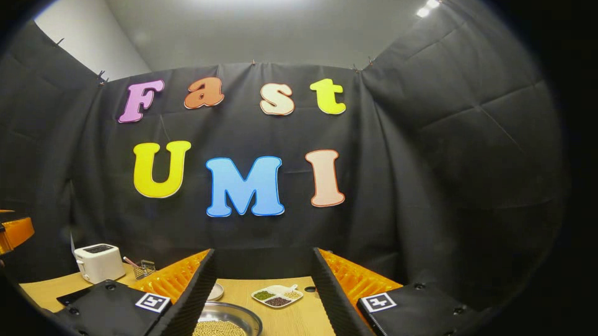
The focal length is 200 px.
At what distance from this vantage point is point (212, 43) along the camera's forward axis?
1858 millimetres

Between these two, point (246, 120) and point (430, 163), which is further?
point (246, 120)

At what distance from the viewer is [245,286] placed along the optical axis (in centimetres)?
68.3

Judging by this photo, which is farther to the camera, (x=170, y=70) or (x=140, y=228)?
(x=170, y=70)

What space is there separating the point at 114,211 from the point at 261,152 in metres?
0.873

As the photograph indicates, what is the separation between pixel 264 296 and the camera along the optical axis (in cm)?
58.2

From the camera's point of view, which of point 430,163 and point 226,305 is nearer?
point 226,305

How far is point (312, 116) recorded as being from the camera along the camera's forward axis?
104.1 centimetres

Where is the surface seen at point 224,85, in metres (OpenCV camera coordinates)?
(-0.416, -0.552, 1.014)

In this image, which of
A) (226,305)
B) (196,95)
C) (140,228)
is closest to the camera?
(226,305)

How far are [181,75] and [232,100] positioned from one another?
1.479 ft

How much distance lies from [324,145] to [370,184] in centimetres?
31.8

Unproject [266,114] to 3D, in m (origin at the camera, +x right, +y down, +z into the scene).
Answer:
(-0.165, -0.320, 0.996)

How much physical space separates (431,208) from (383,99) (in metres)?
0.679

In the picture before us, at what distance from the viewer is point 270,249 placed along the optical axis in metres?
0.837

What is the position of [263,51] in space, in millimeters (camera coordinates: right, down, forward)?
(-385, -1709, 2138)

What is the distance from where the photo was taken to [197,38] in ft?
5.598

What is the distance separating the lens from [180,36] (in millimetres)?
1573

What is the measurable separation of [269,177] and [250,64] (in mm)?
862

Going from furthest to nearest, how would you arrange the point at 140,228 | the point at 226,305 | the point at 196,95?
the point at 196,95 > the point at 140,228 > the point at 226,305

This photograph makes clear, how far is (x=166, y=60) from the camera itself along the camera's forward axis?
187.8cm

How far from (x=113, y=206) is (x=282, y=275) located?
3.145ft

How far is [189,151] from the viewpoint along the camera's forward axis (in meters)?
0.862
